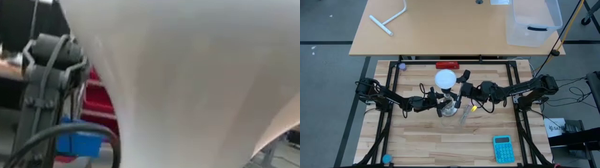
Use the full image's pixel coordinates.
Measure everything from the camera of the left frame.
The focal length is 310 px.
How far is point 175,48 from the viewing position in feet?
0.238

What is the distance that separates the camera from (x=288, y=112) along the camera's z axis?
0.080 metres

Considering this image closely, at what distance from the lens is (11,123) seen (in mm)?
2769

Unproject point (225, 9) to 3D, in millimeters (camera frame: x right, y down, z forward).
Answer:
(16, -15, 68)

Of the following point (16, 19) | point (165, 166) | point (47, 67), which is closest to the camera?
point (165, 166)

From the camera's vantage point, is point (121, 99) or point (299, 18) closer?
point (299, 18)

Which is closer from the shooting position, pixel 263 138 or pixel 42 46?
pixel 263 138

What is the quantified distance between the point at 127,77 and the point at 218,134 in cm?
2.9

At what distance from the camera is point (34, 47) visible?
0.446m

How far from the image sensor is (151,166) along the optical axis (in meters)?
0.091

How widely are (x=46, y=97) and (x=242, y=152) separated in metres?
0.340

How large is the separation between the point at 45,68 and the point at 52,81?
21 millimetres

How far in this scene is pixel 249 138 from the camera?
0.274 ft

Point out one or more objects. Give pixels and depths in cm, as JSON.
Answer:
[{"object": "bulb", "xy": [209, 66], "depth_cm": 7.2}]

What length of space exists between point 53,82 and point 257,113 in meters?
0.352

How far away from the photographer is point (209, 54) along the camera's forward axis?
0.071m

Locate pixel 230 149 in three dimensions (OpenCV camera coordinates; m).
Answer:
(0.022, 0.018, 0.085)

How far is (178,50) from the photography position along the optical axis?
2.85 inches
